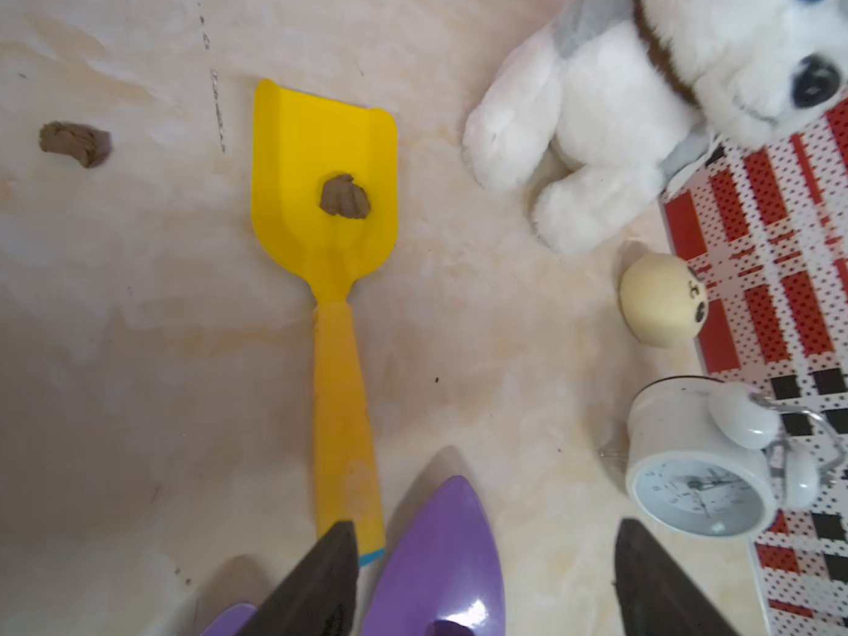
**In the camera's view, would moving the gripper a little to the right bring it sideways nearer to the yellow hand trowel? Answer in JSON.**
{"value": "no"}

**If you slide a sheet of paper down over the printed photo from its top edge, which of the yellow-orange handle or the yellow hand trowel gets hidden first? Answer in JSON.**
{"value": "the yellow hand trowel"}

